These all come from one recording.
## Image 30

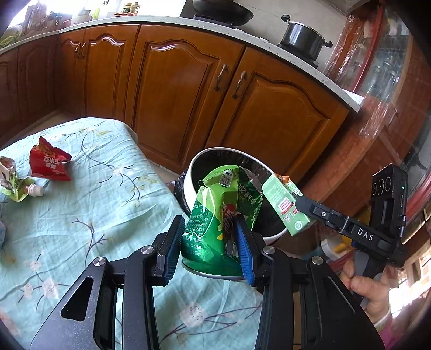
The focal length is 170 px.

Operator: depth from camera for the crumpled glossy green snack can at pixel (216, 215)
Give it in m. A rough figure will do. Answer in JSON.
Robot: {"estimate_m": 0.10}
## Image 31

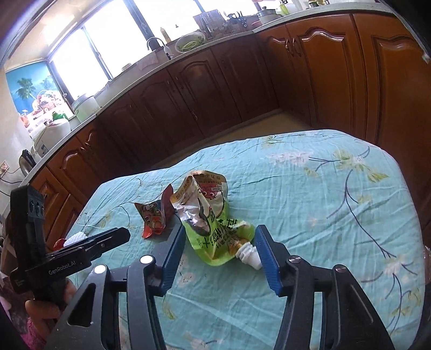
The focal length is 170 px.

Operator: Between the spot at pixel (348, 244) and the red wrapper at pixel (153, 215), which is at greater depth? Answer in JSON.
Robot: {"estimate": "red wrapper at pixel (153, 215)"}
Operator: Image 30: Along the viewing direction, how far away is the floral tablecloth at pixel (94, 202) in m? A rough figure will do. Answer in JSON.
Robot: {"estimate_m": 0.18}
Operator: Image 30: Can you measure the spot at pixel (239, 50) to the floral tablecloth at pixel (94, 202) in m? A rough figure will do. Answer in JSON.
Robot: {"estimate_m": 0.57}
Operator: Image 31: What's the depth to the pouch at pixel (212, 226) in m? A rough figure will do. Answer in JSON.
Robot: {"estimate_m": 0.16}
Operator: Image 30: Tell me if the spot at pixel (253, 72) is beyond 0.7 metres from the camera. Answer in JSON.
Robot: {"estimate": false}
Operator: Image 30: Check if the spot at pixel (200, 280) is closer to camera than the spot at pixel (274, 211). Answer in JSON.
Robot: {"estimate": true}
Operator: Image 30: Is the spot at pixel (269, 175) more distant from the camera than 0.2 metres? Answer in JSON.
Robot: {"estimate": true}
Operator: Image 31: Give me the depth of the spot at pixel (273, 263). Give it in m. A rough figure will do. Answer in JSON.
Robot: {"estimate_m": 0.08}
